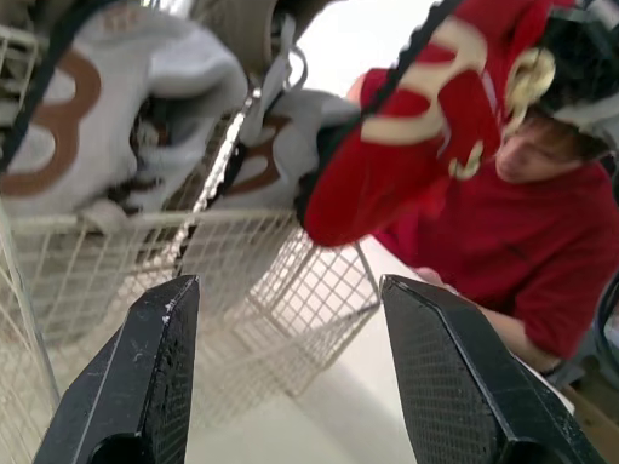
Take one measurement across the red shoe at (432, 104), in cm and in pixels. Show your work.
True size ≈ 6.6 cm
Edge pixels: (394, 68), (488, 157)
Size in the image = √((488 − 394)² + (157 − 68)²) = 129 px
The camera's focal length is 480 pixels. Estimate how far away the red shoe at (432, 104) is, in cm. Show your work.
Distance from the camera = focal length × true size / size in the image = 480 × 6.6 / 129 = 24.6 cm
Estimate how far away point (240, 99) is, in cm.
19.6
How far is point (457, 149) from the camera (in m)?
0.24
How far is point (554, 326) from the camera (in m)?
0.90
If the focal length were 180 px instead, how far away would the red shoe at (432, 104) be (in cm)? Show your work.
Distance from the camera = focal length × true size / size in the image = 180 × 6.6 / 129 = 9.2 cm
